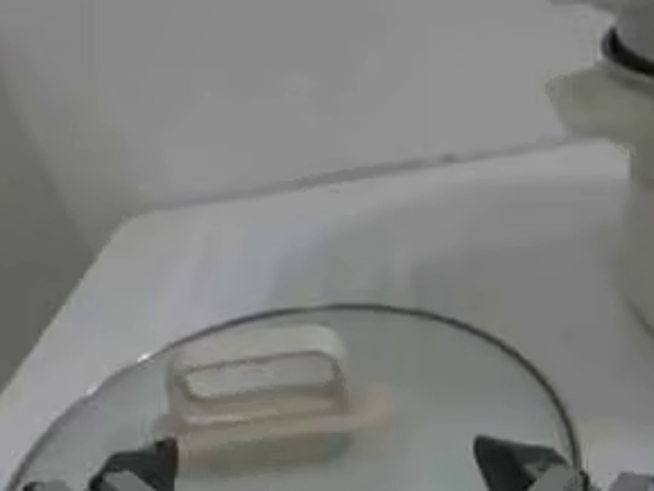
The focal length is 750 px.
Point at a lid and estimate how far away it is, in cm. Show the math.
Pixel: (446, 385)
Edge pixels: (62, 417), (562, 408)
Apparent size = √((562 − 62)² + (417 − 408)²) = 500 px
True size ≈ 28.1 cm
Depth = focal length × true size ÷ apparent size = 750 × 28.1 ÷ 500 = 42.1 cm
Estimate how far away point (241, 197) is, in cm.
72.6
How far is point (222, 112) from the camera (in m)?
0.71
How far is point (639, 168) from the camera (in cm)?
37.8
